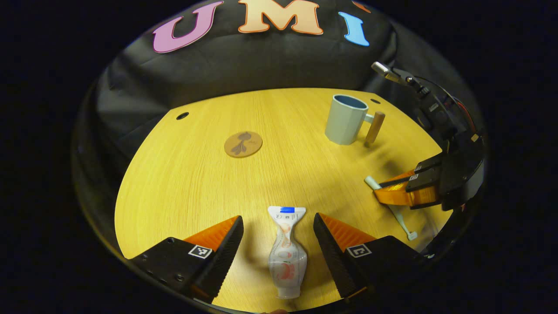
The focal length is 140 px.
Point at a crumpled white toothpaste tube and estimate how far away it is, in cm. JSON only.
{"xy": [287, 254], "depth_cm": 11.8}
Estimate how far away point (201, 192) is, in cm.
19.8
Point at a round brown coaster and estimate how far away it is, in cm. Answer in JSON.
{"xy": [243, 144], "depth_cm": 27.2}
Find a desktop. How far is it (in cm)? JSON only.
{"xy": [183, 183], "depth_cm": 20.7}
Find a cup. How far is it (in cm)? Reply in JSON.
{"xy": [344, 119], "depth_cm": 22.6}
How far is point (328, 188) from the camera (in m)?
0.203
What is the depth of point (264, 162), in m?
0.243
